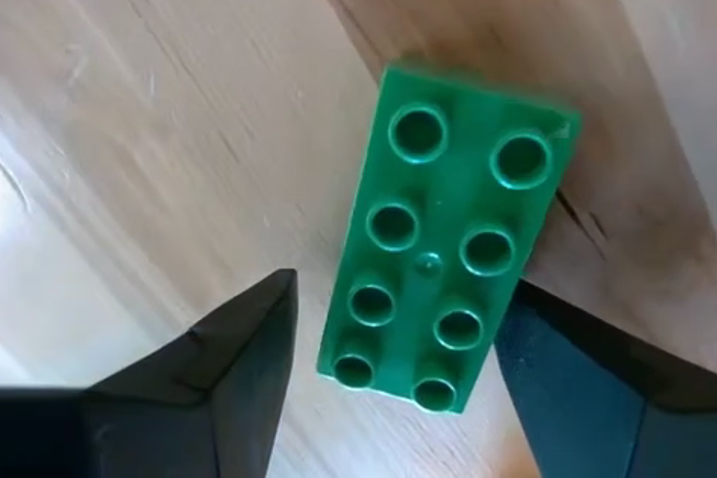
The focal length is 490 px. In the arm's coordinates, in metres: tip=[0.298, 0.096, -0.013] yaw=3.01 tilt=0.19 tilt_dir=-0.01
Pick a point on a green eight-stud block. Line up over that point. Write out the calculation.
Green eight-stud block: pixel (453, 242)
Spot straight below the gripper: (403, 295)
Error right in the picture ≈ 0.010 m
Error up in the picture ≈ 0.023 m
Picture right, in the arm's axes = (cos(yaw), sin(yaw)) = (cos(3.01), sin(3.01)) = (-0.991, 0.131)
Picture up, in the arm's axes = (-sin(yaw), cos(yaw)) = (-0.131, -0.991)
Move = error right × picture right + error up × picture up = 0.010 × (-0.991, 0.131) + 0.023 × (-0.131, -0.991) = (-0.013, -0.021) m
Target = tip + move = (0.298, 0.096) + (-0.013, -0.021) = (0.285, 0.075) m
Distance to move = √((-0.013)² + (-0.021)²) = 0.025 m
Lined up to begin with (within 0.02 m)? 0.025 ≥ 0.02, so no
